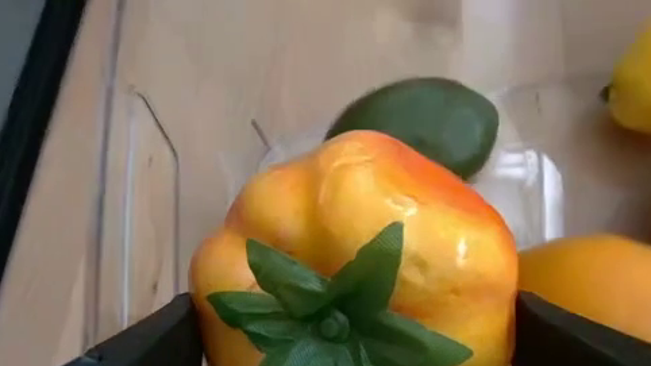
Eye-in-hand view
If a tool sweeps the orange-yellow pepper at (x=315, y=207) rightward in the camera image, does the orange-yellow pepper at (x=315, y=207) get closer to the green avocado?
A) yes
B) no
A) yes
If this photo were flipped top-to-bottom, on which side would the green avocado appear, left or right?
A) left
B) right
B) right
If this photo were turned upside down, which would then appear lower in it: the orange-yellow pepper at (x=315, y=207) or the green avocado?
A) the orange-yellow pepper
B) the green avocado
B) the green avocado
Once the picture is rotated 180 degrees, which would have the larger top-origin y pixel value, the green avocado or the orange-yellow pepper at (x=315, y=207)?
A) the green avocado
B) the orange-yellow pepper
A) the green avocado
